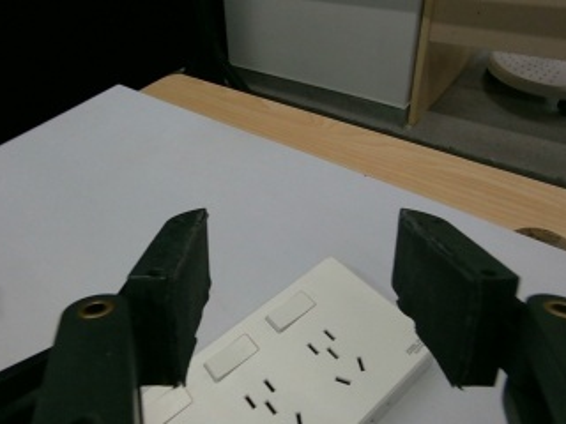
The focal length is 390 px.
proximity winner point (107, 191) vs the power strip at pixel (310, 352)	The power strip at pixel (310, 352).
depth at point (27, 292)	290 millimeters.
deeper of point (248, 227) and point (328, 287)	Point (248, 227).
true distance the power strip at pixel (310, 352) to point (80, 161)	342 millimeters.
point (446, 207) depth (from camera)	319 millimeters.
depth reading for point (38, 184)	393 millimeters.
